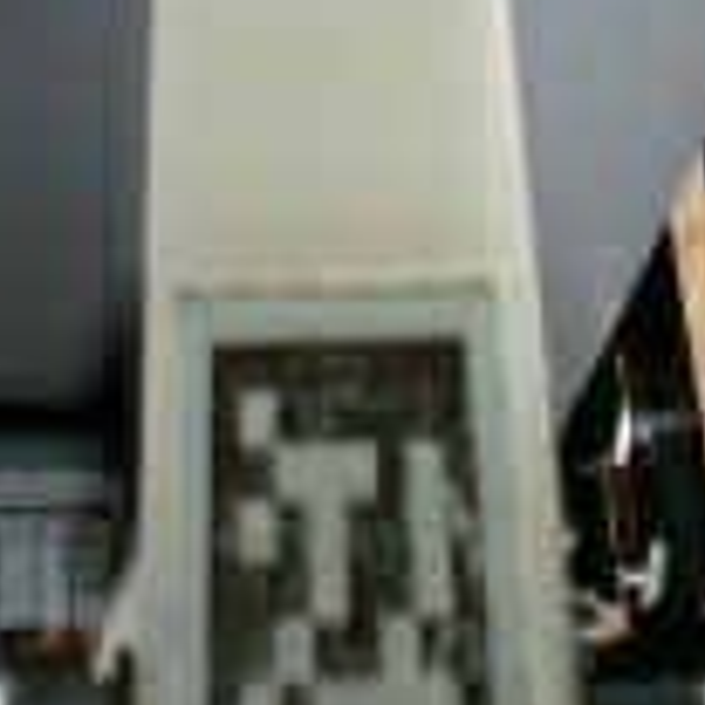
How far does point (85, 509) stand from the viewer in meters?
0.506

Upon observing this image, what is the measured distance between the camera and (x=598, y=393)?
0.562 meters

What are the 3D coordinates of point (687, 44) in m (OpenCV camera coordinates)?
(0.116, -0.060, 0.379)

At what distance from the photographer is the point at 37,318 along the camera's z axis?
0.440 metres

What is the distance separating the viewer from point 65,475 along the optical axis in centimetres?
48.6

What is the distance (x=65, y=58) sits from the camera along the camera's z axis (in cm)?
35.1

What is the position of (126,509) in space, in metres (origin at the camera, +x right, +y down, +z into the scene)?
(-0.106, 0.042, 0.506)

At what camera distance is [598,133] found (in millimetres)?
403

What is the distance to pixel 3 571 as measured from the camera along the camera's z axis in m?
0.539

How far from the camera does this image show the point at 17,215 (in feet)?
1.306

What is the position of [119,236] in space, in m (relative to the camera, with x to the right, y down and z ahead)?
(-0.090, -0.025, 0.412)

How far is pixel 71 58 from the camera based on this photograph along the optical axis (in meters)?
0.351
